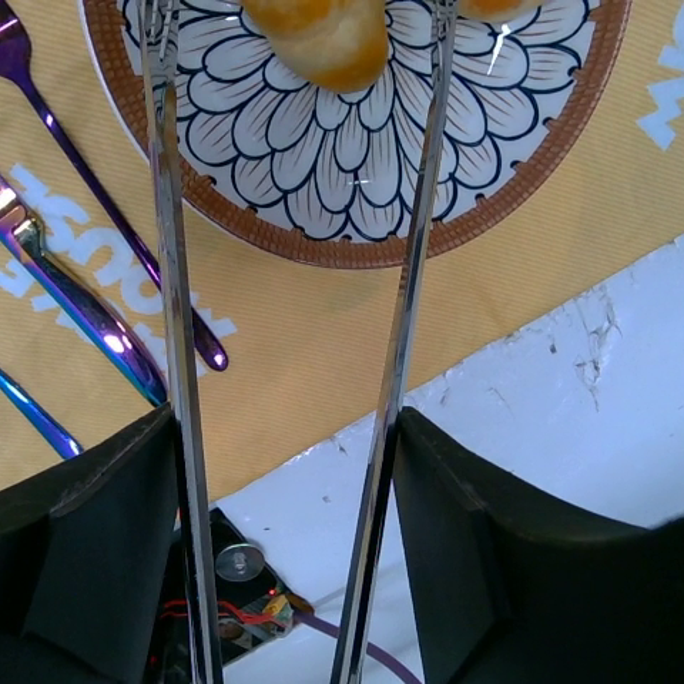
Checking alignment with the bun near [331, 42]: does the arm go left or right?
right
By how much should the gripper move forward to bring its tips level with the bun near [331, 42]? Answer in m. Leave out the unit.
0.127
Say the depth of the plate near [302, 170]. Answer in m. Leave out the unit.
0.244
